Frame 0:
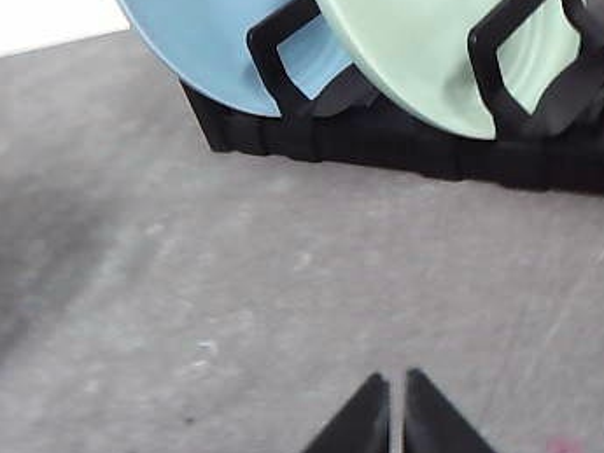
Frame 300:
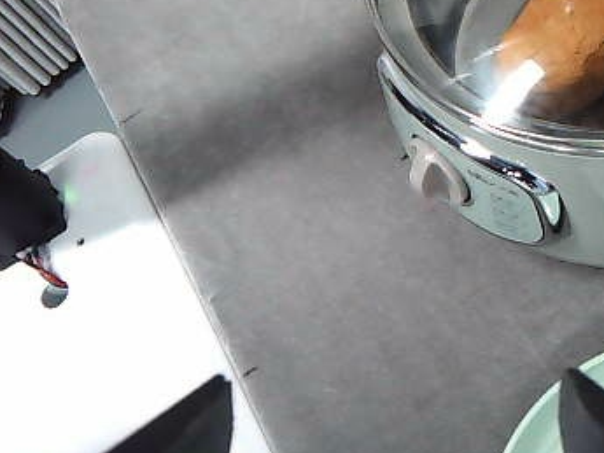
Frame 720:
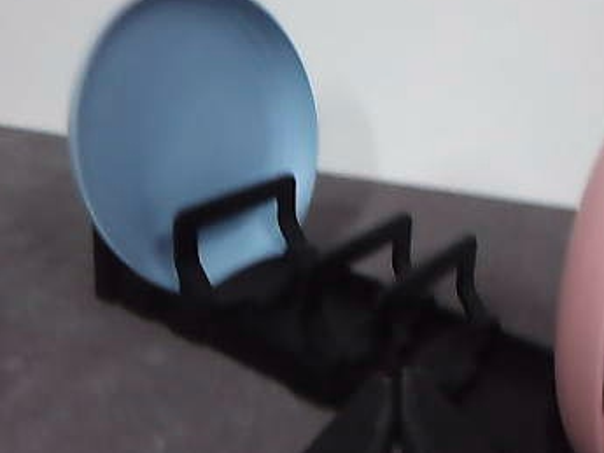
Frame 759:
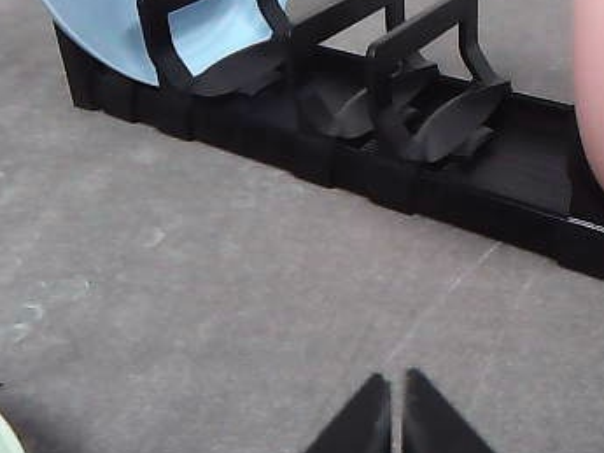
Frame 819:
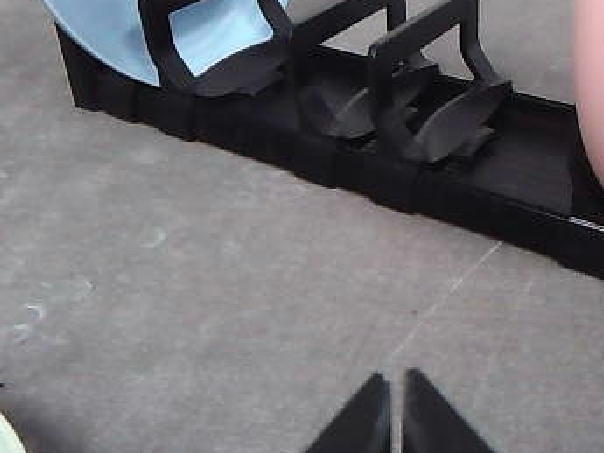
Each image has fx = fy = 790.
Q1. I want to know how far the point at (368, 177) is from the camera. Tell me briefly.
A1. 38.3 centimeters from the camera.

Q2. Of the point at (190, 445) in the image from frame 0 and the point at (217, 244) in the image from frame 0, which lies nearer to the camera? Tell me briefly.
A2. The point at (190, 445) in the image from frame 0 is nearer.

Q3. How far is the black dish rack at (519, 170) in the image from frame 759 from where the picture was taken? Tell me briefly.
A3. It's about 39.4 centimeters away.

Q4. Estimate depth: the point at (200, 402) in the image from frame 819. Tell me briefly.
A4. Around 28.8 centimeters.

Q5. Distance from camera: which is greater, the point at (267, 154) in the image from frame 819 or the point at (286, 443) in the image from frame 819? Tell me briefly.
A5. I'd go with the point at (267, 154) in the image from frame 819.

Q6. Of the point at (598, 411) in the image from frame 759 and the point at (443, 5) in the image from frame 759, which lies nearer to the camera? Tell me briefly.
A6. The point at (598, 411) in the image from frame 759, by the look of it.

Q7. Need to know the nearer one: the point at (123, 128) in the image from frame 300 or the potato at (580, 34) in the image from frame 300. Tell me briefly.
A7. The potato at (580, 34) in the image from frame 300.

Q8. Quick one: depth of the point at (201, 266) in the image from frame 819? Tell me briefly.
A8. The point at (201, 266) in the image from frame 819 sits about 35.5 centimeters away.

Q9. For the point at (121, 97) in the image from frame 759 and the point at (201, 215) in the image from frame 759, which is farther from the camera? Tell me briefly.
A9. I think the point at (121, 97) in the image from frame 759.

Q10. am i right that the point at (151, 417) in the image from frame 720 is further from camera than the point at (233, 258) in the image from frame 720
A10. no

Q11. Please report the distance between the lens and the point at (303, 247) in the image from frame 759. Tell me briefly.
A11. 36.1 centimeters.

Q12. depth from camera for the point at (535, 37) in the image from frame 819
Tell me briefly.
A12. It's 55.4 centimeters away.

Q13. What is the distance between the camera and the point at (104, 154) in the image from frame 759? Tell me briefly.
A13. Close to 44.4 centimeters.

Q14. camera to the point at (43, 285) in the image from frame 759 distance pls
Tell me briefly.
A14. 35.1 centimeters from the camera.

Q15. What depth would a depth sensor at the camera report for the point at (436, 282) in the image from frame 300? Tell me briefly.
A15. The point at (436, 282) in the image from frame 300 sits about 44.2 centimeters away.

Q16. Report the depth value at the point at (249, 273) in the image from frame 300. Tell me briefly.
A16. I'd estimate 49.1 centimeters.

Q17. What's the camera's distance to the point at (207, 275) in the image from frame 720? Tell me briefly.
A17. It's about 50.3 centimeters away.

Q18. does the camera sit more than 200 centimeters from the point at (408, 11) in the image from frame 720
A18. no

